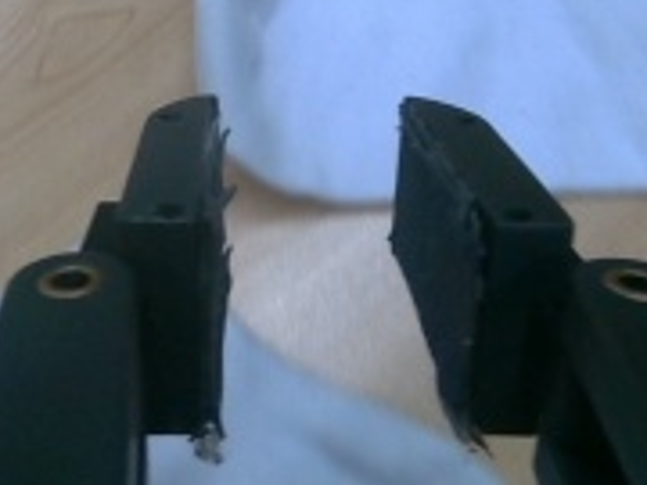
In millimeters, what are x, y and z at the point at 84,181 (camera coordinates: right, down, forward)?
(-53, -14, 170)

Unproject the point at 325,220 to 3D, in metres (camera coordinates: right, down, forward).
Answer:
(0.000, -0.005, 0.170)

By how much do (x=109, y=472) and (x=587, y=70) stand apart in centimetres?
16.9

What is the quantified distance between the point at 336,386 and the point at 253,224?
0.127ft

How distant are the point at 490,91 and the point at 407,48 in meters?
0.02

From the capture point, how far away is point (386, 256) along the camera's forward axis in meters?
0.17

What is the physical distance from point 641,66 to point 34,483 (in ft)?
0.59

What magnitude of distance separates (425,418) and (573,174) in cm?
6.6

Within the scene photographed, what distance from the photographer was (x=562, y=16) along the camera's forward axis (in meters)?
0.20

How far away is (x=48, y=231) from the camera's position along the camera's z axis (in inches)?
6.47

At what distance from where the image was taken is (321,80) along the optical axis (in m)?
0.19

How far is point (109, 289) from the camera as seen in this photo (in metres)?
0.07

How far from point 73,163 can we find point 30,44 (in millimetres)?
37

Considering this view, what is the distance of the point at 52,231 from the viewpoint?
0.16 metres

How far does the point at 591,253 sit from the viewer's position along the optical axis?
17.1cm

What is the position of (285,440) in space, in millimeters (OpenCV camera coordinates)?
(-7, 37, 150)

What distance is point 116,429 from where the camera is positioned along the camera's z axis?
59mm

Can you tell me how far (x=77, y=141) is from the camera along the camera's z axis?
0.572ft
